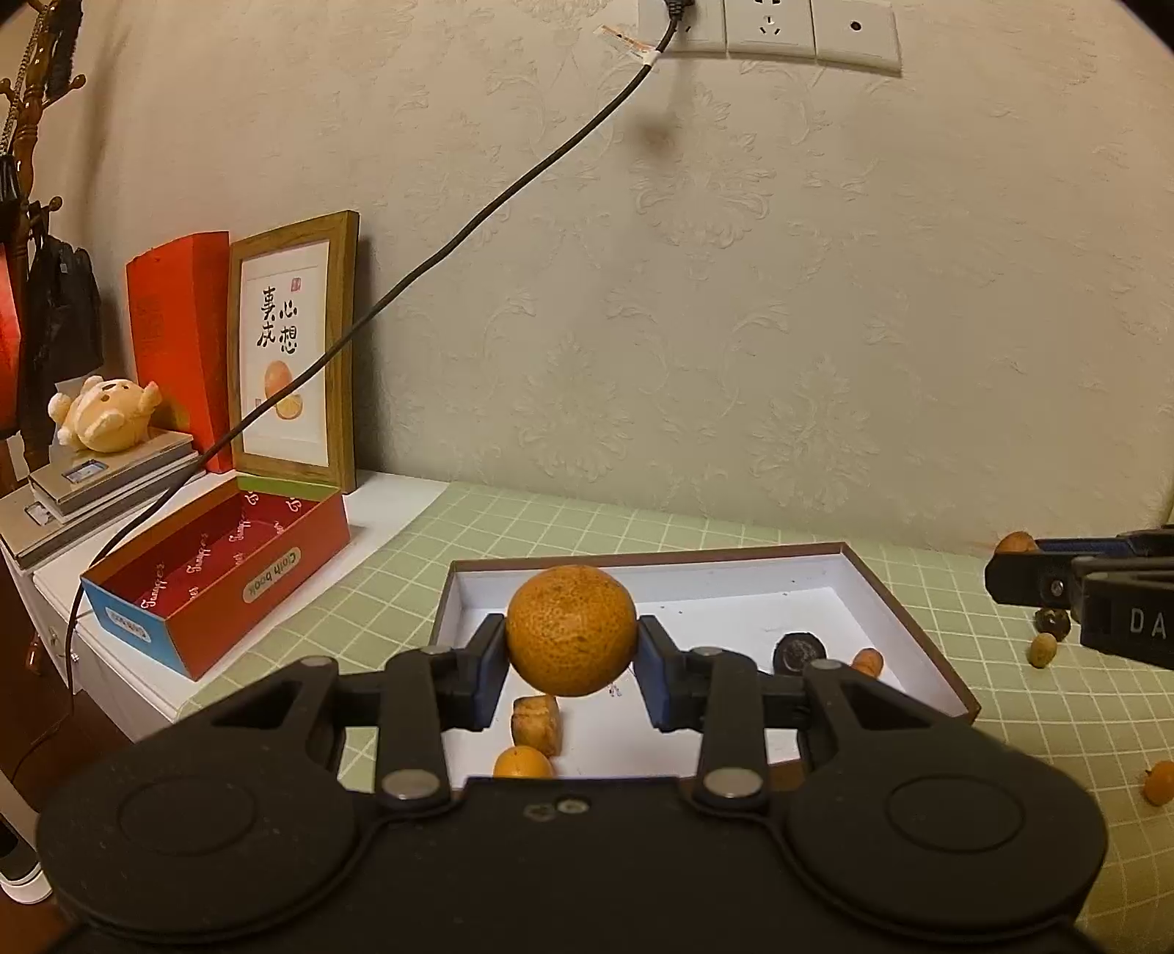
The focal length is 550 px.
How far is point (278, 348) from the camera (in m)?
0.63
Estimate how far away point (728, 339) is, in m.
0.51
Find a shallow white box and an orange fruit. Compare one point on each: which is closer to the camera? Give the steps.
Shallow white box: pixel (739, 601), depth ≈ 43.6 cm
Orange fruit: pixel (569, 621), depth ≈ 13.6 cm
Comparison: 13.6 < 43.6
Closer: orange fruit
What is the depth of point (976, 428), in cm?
45.4
